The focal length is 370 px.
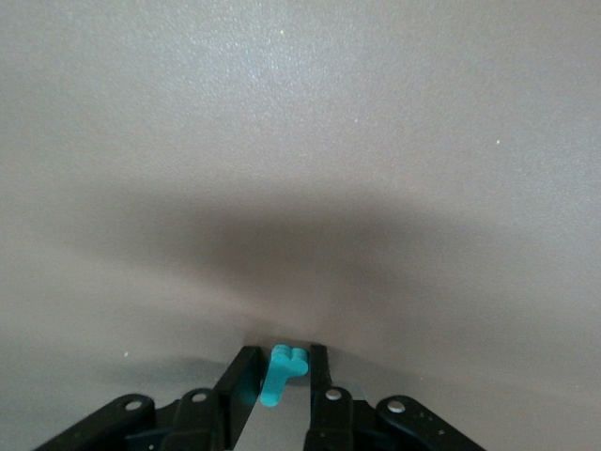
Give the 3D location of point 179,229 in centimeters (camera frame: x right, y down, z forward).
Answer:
(-4.8, 0.0, 14.1)

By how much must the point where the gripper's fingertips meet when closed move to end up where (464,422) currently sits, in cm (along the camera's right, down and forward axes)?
(8.5, 2.7, 0.2)

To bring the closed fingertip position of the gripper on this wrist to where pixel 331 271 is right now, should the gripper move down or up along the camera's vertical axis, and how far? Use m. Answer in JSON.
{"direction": "up", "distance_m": 0.046}

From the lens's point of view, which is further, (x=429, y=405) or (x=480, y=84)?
(x=429, y=405)

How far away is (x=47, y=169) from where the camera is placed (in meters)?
0.134

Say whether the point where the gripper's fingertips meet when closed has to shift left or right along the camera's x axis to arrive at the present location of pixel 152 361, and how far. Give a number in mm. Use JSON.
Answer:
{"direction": "left", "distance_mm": 53}

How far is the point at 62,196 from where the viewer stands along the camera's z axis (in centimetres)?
13.6

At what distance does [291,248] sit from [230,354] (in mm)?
53

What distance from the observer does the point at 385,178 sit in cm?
14.0

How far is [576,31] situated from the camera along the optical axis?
13.1cm

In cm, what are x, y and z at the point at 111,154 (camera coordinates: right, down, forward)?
(-7.1, -2.8, 13.3)

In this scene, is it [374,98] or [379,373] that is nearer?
[374,98]

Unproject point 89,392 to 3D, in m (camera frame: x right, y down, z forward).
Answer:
(-0.091, 0.070, 0.154)

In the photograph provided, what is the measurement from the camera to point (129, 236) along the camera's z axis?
5.53 inches

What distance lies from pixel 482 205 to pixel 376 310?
0.060m

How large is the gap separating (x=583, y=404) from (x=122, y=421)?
194 millimetres

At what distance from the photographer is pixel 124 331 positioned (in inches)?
5.86

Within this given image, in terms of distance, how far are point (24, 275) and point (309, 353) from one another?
118mm

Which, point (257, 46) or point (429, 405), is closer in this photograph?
point (257, 46)

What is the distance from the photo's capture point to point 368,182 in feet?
0.459

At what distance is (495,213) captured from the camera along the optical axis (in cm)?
14.5

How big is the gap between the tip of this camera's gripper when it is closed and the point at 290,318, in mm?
29

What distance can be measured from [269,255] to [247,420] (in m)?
0.067

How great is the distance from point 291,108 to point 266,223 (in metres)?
0.044

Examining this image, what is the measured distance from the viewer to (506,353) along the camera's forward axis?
0.522ft
